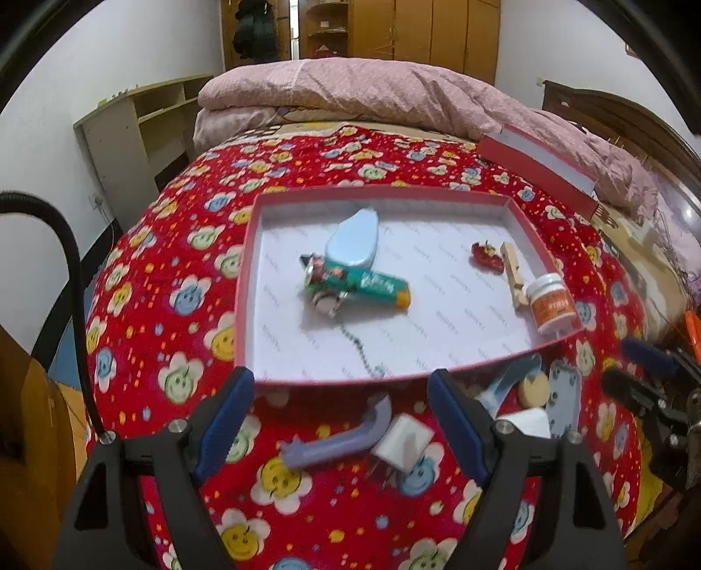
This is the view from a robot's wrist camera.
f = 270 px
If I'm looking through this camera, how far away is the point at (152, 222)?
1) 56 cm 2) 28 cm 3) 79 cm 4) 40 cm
2

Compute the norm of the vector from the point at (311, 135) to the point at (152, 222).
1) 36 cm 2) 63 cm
1

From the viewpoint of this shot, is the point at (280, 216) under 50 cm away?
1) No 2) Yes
2

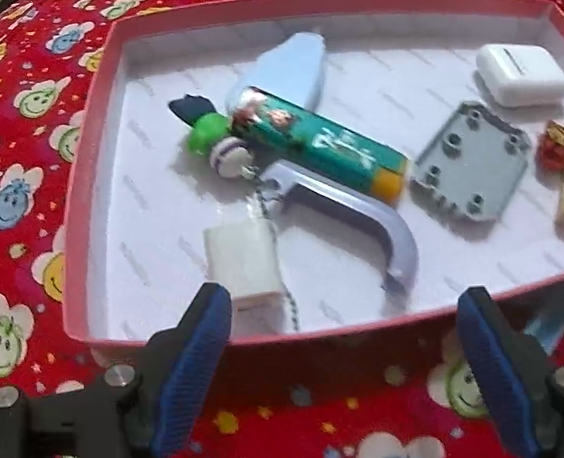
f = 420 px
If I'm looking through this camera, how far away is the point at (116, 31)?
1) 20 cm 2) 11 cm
1

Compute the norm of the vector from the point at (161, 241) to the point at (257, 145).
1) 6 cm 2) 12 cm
1

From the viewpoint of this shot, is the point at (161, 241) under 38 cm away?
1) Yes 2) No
1

